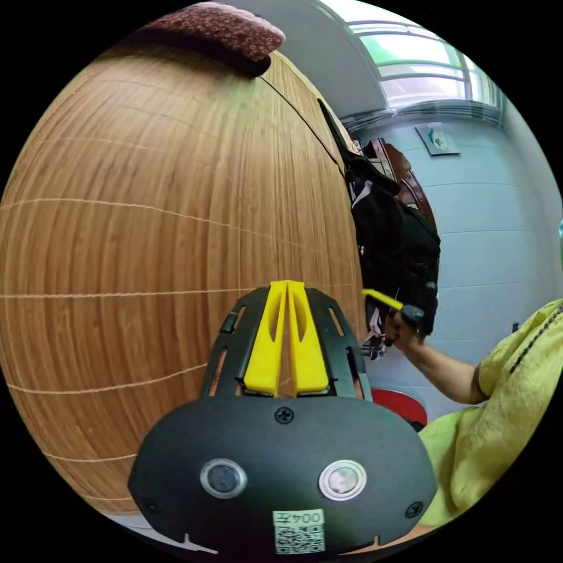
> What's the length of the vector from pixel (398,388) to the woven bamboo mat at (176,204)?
233.5 cm
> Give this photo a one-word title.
Gripper
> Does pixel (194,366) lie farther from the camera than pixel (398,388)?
No
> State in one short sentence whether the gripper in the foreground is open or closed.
The gripper looks closed or nearly closed, with its yellow fingertips together.
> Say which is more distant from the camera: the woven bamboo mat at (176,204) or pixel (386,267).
Pixel (386,267)
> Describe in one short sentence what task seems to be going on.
Someone seems to be using hand-held grippers near a black bag beside a mat-like surface, but the exact task isn't clear.
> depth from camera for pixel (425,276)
65.4 cm
